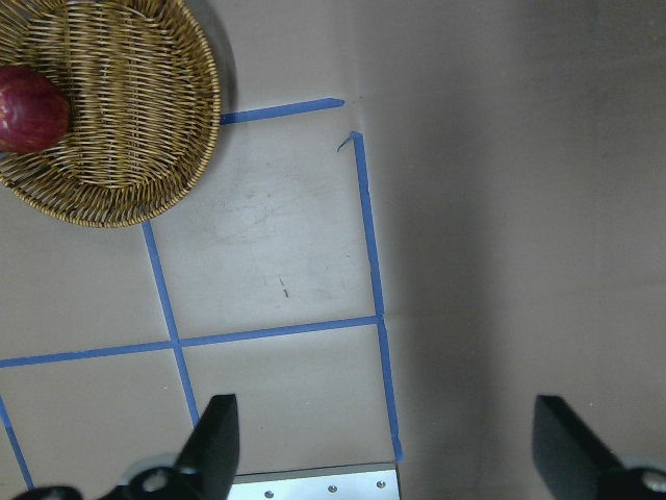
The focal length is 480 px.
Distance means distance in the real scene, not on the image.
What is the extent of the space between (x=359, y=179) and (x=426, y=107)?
3.80 inches

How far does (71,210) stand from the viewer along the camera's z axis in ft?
1.581

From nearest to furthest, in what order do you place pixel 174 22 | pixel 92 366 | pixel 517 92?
pixel 174 22 < pixel 517 92 < pixel 92 366

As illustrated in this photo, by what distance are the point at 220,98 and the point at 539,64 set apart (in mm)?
307

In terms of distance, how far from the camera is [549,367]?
54.4 cm

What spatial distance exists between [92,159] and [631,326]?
0.602 meters

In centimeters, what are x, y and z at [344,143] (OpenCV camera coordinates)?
(0.7, -10.7, 48.8)

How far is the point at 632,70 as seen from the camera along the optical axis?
467mm

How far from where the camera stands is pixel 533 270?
0.516 metres

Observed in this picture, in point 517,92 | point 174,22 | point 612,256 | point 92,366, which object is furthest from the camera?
point 92,366

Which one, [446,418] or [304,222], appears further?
[446,418]

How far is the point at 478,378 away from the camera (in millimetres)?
549

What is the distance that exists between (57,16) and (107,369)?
0.374 meters

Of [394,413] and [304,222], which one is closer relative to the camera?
[304,222]

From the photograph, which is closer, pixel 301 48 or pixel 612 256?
pixel 301 48

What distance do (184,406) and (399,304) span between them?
0.280m

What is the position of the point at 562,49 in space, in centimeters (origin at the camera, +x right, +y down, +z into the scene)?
(21.7, -19.2, 46.3)

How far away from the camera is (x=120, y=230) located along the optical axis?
515 mm

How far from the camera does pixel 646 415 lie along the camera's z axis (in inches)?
21.90

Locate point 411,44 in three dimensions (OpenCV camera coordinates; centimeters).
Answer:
(7.1, -19.7, 46.3)

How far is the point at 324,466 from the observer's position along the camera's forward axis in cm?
58.5

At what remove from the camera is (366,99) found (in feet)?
1.564

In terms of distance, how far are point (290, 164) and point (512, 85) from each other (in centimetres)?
23.2
